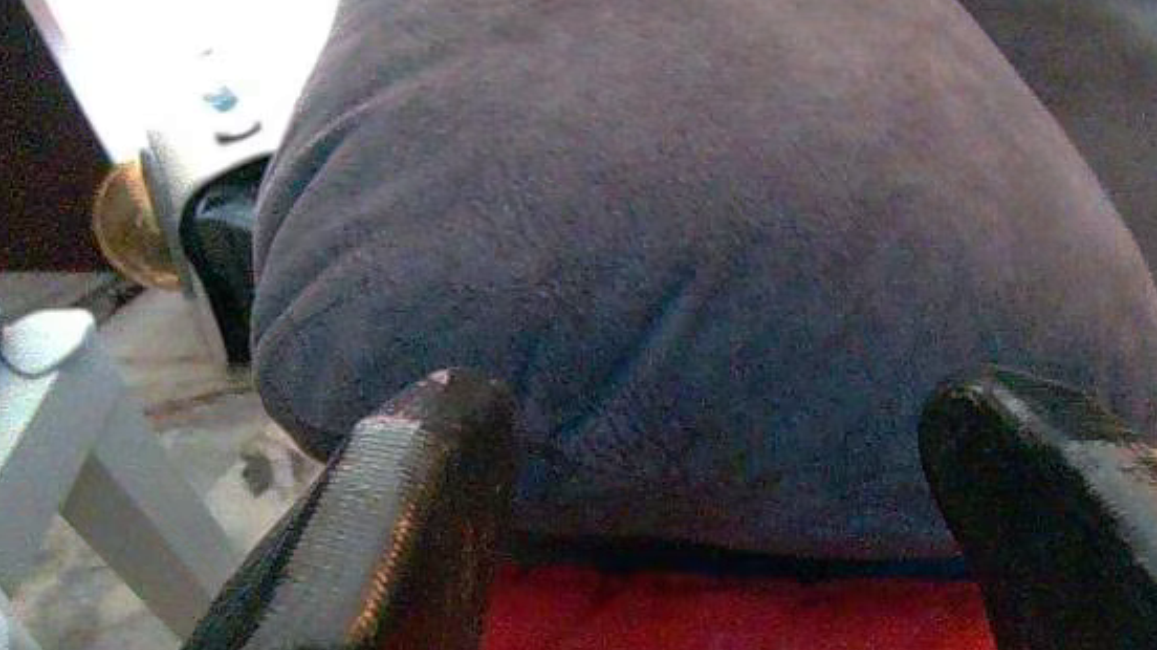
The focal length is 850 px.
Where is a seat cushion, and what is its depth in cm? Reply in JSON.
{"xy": [650, 147], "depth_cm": 18.2}
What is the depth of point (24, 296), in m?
0.968
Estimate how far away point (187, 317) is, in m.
0.937
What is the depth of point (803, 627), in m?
0.230
